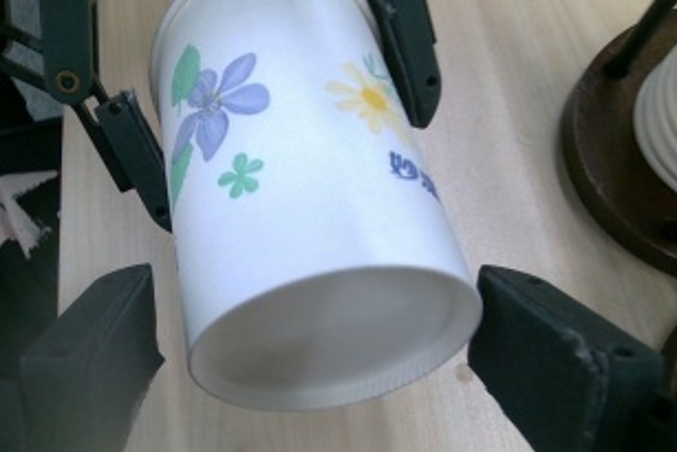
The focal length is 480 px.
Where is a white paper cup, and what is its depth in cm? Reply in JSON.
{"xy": [327, 292], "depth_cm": 7.6}
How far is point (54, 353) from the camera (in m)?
0.066
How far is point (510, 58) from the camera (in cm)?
19.5
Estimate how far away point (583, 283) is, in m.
0.166
